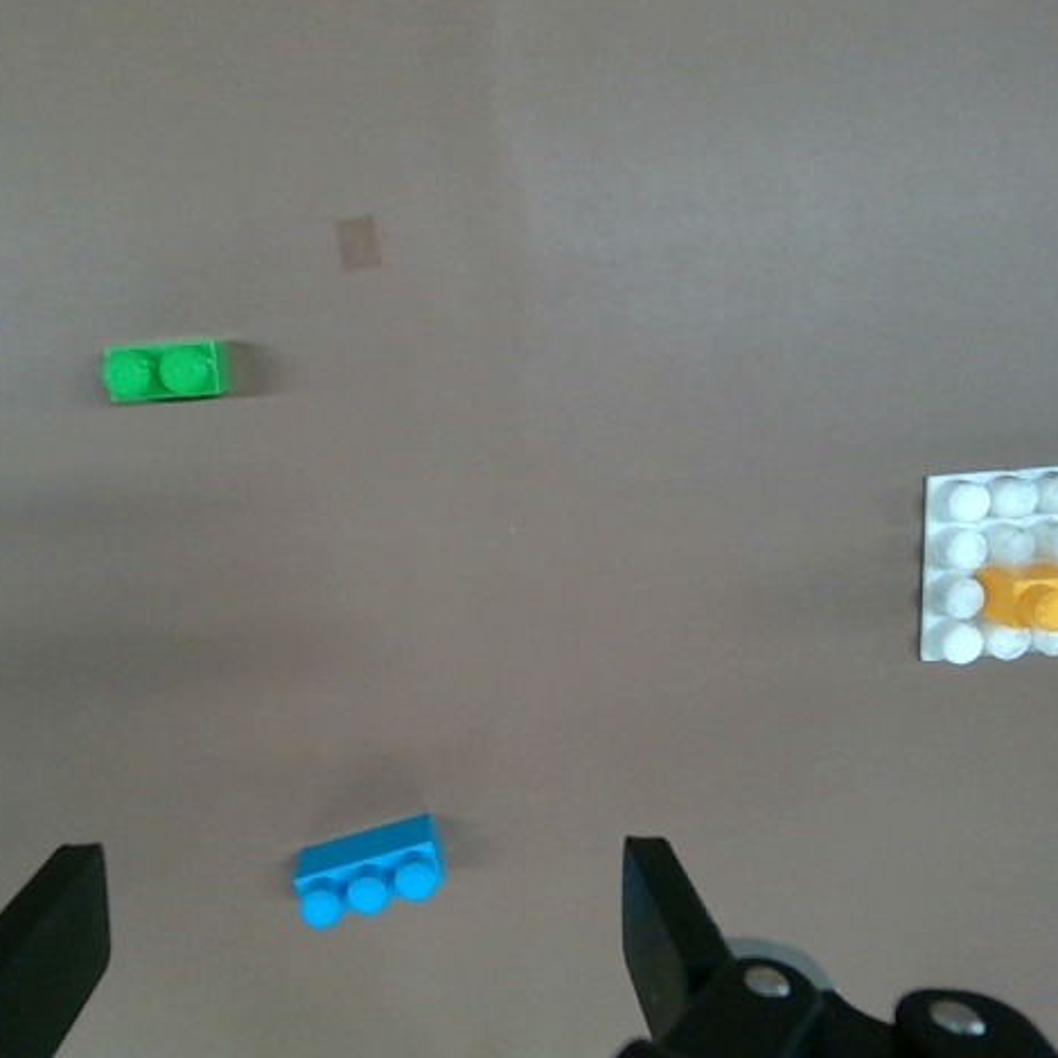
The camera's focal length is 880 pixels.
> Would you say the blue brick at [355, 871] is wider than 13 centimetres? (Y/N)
N
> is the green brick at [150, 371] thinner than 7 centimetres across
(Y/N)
Y
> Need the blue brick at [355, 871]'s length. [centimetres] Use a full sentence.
End to end, the blue brick at [355, 871] spans about 9.7 centimetres.
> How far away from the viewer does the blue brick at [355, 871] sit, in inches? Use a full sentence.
The blue brick at [355, 871] has a depth from the camera of 22.6 inches.
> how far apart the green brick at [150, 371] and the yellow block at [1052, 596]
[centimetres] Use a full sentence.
The segment joining the green brick at [150, 371] and the yellow block at [1052, 596] has a length of 55.7 centimetres.
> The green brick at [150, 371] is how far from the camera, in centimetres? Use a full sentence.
Measured from the camera, the green brick at [150, 371] is 49.9 centimetres away.
